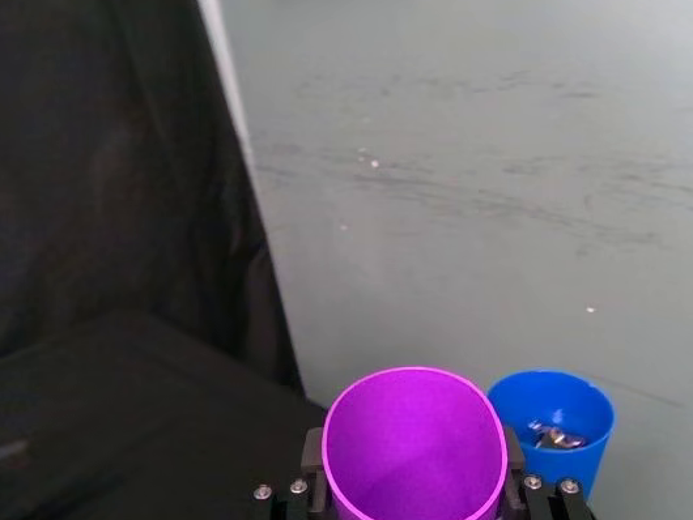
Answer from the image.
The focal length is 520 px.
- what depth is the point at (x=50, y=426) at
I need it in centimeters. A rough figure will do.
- 57 cm
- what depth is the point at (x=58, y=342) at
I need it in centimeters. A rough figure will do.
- 75 cm
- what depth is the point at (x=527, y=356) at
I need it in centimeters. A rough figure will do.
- 66 cm
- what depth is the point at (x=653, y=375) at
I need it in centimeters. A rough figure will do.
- 54 cm
